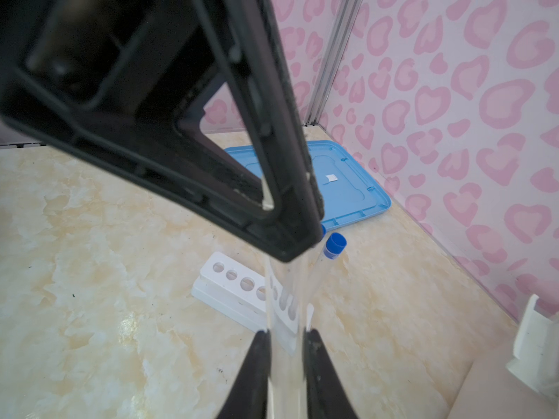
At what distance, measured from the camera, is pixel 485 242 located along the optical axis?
0.445 metres

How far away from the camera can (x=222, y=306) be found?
298mm

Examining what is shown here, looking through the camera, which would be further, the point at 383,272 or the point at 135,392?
the point at 383,272

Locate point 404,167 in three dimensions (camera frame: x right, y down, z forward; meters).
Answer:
(0.299, -0.094, 0.553)

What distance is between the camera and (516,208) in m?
0.399

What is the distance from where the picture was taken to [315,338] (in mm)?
87

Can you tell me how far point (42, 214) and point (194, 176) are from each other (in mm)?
408

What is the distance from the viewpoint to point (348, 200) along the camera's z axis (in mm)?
500

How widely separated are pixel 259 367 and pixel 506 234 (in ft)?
1.786

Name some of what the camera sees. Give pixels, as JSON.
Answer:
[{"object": "slim clear test tube", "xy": [284, 290]}]

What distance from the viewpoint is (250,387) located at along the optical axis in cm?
6.6

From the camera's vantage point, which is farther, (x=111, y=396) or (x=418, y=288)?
(x=418, y=288)

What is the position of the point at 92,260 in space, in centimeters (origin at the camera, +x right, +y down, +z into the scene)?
(-24.0, 6.2, 30.8)

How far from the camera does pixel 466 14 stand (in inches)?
16.03

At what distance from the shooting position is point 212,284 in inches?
10.93

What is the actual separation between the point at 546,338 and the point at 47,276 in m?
0.534

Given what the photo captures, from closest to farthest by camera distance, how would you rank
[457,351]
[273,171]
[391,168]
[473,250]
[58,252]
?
1. [273,171]
2. [58,252]
3. [457,351]
4. [473,250]
5. [391,168]

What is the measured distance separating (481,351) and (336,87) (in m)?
0.644
